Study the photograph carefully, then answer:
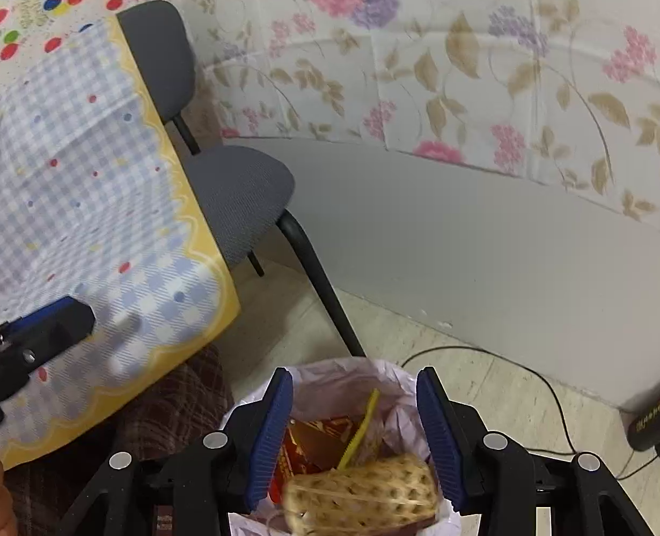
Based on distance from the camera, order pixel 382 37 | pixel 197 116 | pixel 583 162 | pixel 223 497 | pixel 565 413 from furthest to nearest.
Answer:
pixel 197 116 → pixel 565 413 → pixel 382 37 → pixel 583 162 → pixel 223 497

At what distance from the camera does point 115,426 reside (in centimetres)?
33.1

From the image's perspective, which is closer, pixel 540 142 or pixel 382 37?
pixel 540 142

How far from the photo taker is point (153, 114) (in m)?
0.485

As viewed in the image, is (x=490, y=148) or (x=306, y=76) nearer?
(x=490, y=148)

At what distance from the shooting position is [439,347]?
679 millimetres

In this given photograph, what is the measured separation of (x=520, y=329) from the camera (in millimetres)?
532

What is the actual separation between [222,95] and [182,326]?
0.574 m

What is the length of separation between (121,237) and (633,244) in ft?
2.153

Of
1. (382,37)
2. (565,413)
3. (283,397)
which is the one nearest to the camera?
(283,397)

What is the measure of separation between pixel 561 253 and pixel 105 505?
1.701 ft

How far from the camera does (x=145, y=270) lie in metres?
0.278

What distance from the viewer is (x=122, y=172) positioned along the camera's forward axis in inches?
19.72

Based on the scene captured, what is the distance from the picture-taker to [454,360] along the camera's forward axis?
0.648m

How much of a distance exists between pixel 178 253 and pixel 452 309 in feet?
1.722

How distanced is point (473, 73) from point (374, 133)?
0.190 m

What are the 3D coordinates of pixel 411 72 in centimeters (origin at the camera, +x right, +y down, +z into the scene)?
(10.2, -26.2, 37.3)

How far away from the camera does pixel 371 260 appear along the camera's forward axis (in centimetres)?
69.7

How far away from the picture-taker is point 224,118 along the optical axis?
2.268 feet

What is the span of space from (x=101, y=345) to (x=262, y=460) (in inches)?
10.15

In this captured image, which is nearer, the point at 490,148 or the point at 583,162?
the point at 583,162

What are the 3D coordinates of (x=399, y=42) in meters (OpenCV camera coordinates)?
(0.084, -0.297, 0.352)

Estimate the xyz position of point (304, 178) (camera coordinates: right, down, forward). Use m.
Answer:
(-0.053, -0.183, 0.660)
